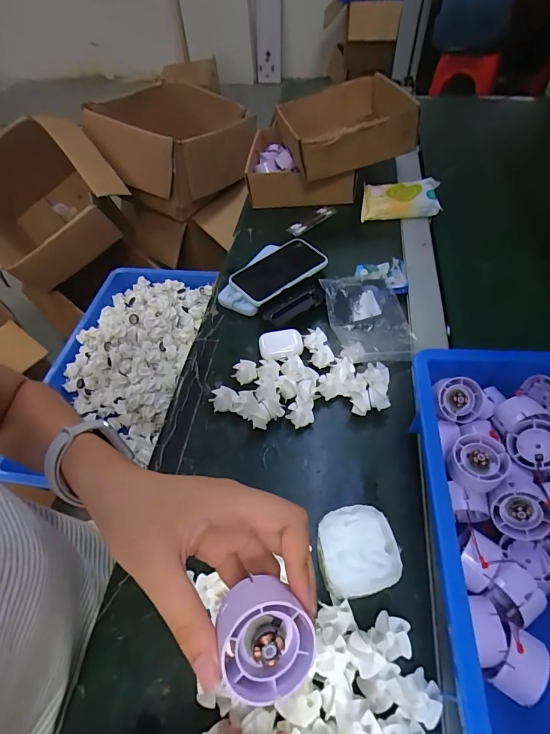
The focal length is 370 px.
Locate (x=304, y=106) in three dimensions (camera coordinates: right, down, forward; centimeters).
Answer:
(6.1, -54.5, 77.4)

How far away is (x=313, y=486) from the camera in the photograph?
1.340ft

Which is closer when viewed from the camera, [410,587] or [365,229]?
[410,587]

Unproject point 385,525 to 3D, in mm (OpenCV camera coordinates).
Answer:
(96, 138, 321)

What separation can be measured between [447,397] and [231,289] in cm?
34.5

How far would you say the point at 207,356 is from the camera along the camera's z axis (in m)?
0.529

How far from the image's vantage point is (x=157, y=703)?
0.307m

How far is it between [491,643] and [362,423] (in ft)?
0.742

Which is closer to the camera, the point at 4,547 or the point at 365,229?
the point at 4,547

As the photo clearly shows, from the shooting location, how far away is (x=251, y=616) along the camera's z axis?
6.98 inches

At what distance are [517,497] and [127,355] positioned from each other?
0.698 m

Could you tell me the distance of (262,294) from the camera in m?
0.546

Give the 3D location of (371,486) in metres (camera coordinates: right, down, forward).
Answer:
(0.106, 0.131, 0.404)

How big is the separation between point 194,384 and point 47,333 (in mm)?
1133

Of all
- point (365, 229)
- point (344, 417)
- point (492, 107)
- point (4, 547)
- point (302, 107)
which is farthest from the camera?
point (492, 107)

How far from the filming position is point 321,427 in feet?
1.475

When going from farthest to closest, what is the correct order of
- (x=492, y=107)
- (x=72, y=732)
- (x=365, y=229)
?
(x=492, y=107) > (x=365, y=229) > (x=72, y=732)

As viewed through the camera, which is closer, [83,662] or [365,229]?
[83,662]

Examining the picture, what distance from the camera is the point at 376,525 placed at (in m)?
0.319

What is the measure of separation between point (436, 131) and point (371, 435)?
111.3 cm

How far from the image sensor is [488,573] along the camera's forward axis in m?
0.304

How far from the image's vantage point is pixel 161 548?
20.5cm

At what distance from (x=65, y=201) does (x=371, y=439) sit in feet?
4.777
